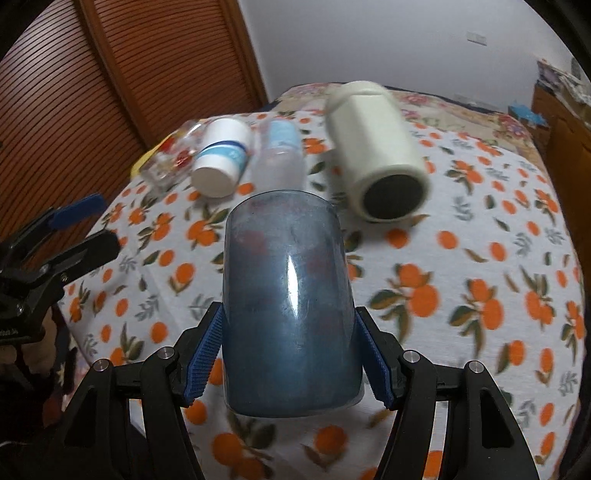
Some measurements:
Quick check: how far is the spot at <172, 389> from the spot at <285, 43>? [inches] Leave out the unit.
95.6

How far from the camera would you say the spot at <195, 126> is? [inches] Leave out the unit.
11.6

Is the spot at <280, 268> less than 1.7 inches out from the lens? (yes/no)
No

